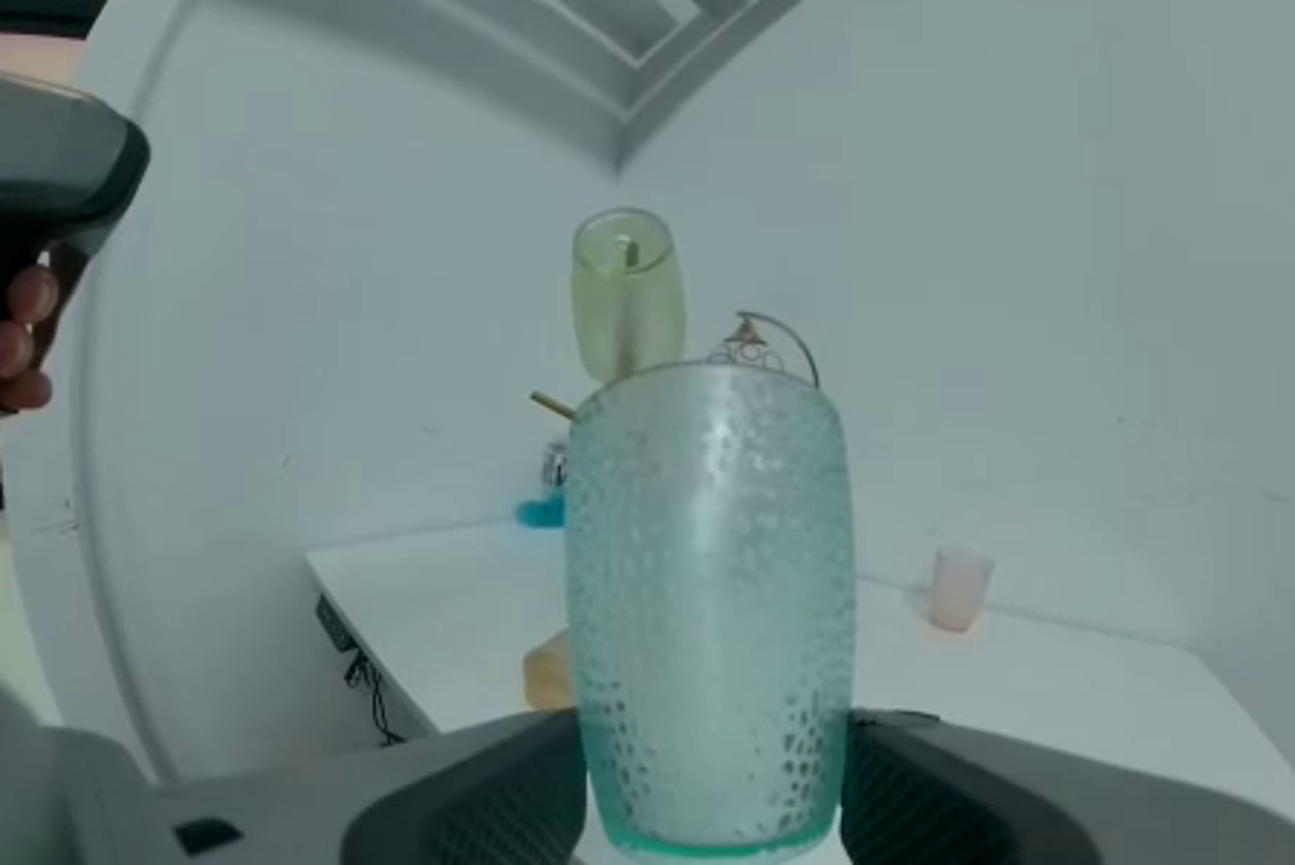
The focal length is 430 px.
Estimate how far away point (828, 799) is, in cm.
8.1
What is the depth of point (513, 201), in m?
0.709
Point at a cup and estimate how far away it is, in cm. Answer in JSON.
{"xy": [712, 539], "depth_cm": 8.0}
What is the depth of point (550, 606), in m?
0.503
